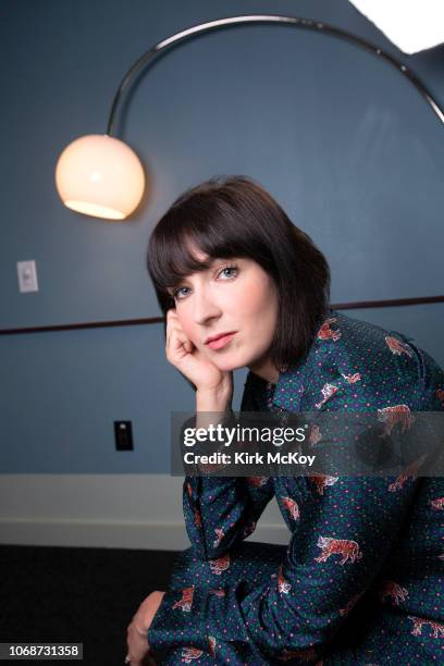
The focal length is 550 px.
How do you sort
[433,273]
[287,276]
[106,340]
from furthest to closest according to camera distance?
[106,340] > [433,273] > [287,276]

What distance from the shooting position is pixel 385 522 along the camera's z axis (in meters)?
0.82

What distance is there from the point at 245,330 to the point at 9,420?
1929 mm

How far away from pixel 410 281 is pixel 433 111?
2.00 ft

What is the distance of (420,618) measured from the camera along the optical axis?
93 cm

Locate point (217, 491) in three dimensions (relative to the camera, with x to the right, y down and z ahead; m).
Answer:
(-0.01, 0.34, 1.16)

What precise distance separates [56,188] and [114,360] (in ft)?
2.63

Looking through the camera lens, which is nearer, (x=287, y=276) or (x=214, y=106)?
(x=287, y=276)

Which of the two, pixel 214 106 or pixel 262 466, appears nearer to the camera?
pixel 262 466

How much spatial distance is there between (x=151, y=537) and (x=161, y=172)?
159 centimetres

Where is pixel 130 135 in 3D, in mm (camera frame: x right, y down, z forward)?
(-386, -830, 2301)

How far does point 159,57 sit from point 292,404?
1792 millimetres

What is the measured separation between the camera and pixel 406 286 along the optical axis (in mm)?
2092

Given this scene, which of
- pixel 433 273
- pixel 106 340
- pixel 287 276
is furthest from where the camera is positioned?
pixel 106 340

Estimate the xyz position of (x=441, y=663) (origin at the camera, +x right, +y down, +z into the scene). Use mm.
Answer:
(347, 522, 866)

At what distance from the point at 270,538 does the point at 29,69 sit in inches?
90.1

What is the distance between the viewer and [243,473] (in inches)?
48.3

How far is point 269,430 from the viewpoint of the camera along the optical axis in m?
1.21

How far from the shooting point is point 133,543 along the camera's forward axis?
8.10ft

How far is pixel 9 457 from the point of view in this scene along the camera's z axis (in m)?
2.63

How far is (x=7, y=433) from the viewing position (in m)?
2.62

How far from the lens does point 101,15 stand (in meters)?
2.31
